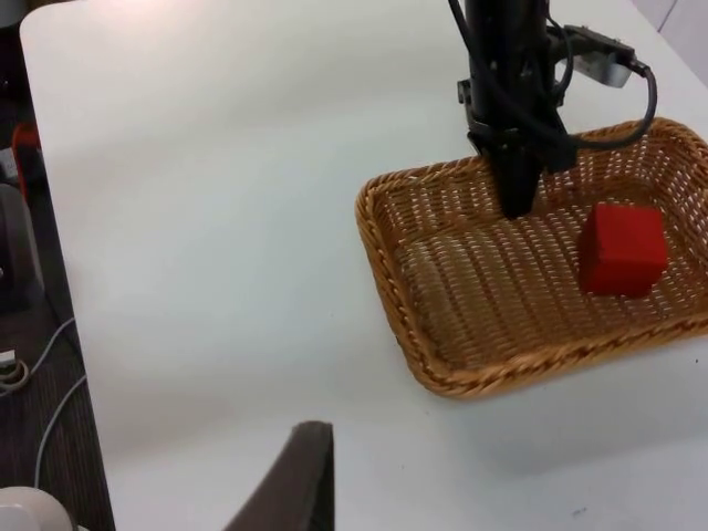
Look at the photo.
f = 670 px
depth at the table seen at (221, 199) - 60.2 centimetres
deeper of the surface at (472, 392) and the surface at (315, 107) - The surface at (315, 107)
camera depth of the surface at (471, 324) - 54.9 centimetres
